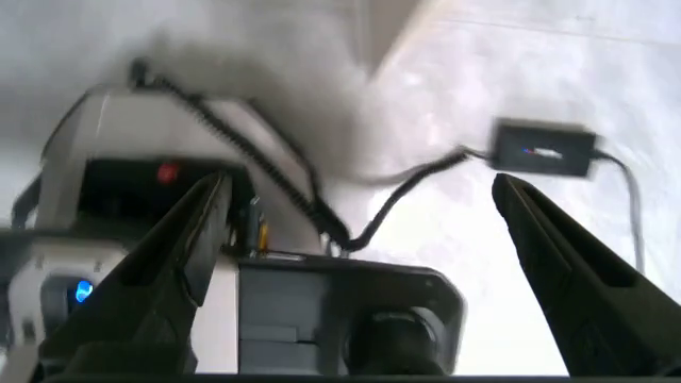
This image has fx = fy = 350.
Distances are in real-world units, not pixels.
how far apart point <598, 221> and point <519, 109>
Roughly 13.8 inches in a straight line.
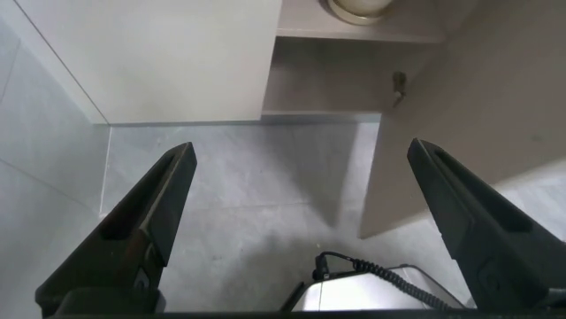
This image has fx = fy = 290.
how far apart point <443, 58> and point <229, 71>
Roughly 18.3 inches in a straight line.
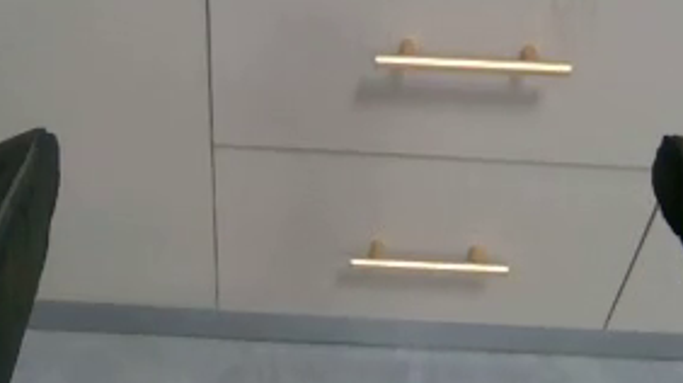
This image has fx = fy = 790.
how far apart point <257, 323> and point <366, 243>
Roughly 7.3 inches in a straight line.
